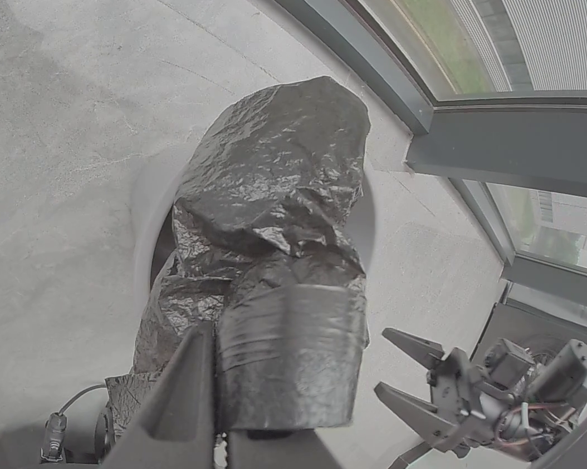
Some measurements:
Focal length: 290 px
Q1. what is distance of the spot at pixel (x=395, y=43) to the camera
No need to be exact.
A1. 50cm.

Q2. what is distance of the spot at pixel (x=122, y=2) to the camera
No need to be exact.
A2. 25cm.

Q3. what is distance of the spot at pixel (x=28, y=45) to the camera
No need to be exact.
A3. 20cm.

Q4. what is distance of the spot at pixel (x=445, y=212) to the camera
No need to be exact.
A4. 90cm.

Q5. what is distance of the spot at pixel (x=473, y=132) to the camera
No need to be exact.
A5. 57cm.

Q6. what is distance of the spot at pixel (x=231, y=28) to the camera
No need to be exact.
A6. 35cm.

